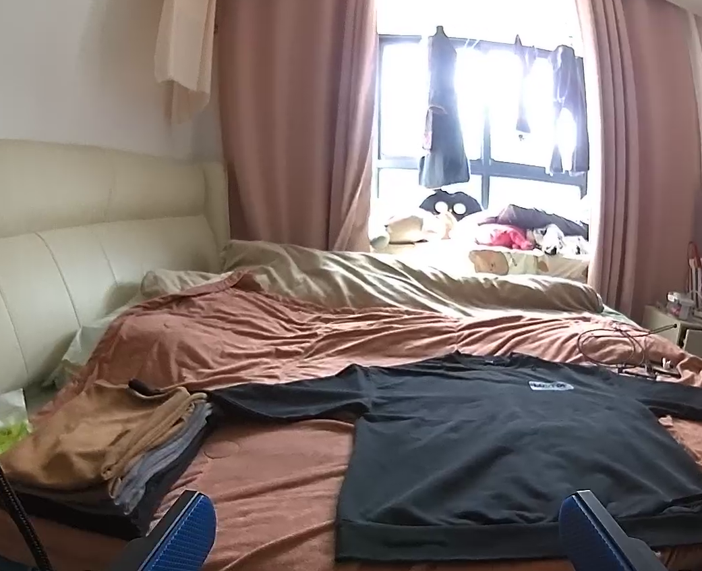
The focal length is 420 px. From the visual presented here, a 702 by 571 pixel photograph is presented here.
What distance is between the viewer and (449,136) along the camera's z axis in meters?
2.187

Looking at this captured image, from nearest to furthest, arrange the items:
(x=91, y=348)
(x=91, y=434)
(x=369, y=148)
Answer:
(x=91, y=434) < (x=91, y=348) < (x=369, y=148)

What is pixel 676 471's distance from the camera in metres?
0.420

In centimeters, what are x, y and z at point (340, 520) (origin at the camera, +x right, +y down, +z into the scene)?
(-1.4, 24.9, 39.3)

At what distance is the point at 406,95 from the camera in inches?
87.93

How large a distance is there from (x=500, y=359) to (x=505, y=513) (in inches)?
23.85

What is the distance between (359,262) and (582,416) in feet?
3.689

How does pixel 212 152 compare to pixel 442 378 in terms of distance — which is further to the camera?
pixel 212 152

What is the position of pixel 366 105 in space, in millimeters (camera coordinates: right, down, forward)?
(58, -846, 1813)

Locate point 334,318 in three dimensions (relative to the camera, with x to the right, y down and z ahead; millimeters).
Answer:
(-52, 103, 1289)

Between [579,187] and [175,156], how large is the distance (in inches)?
86.19

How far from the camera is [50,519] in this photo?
0.354m

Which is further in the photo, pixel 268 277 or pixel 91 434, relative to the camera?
pixel 268 277

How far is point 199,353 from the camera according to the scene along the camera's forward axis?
2.999 ft

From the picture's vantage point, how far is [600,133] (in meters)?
1.705

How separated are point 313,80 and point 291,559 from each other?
1926 mm

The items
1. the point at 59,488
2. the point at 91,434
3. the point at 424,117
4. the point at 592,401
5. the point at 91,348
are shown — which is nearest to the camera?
the point at 59,488

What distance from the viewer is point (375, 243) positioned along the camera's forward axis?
6.544 ft

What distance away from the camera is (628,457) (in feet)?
1.583

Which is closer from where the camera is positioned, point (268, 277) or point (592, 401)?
point (592, 401)

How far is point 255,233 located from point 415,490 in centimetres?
166.6

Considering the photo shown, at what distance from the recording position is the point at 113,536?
1.142ft

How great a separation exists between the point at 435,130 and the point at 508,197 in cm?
57.4
